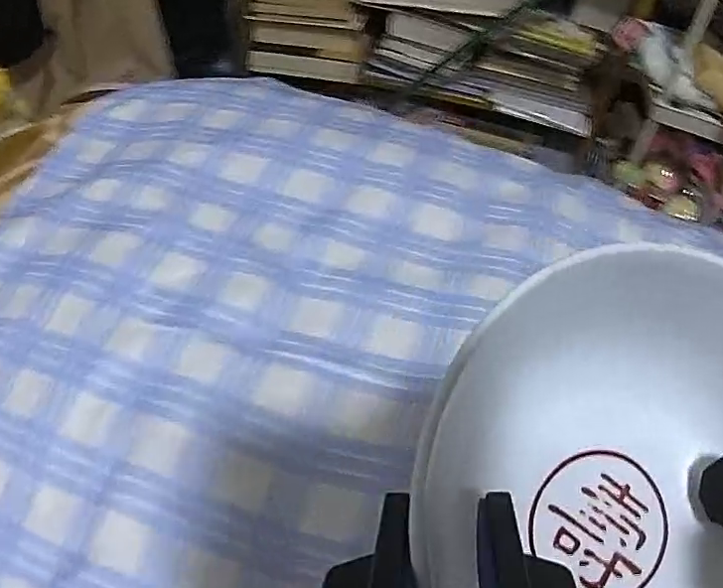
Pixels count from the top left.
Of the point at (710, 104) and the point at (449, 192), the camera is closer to the point at (449, 192).
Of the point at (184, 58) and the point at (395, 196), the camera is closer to the point at (395, 196).
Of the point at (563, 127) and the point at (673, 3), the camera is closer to the point at (673, 3).
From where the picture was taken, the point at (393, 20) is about 1011 millimeters away.
